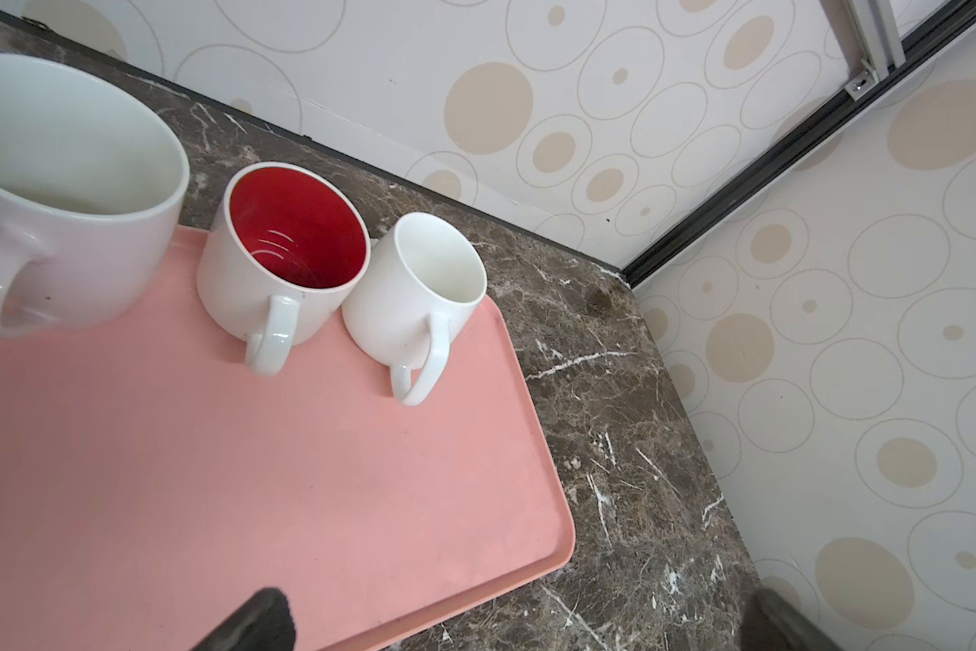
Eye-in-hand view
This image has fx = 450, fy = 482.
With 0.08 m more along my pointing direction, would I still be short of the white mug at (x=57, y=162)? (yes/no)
yes
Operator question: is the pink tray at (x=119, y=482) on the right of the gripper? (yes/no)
no
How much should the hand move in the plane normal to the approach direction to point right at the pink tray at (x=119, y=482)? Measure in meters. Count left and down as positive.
0.196, 0.064
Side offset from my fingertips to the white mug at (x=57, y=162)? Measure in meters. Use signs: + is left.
0.218
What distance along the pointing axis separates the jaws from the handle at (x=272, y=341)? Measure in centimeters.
17.0
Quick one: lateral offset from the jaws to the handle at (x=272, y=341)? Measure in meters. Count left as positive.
0.133
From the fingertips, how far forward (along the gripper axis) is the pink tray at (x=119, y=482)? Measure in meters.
0.117
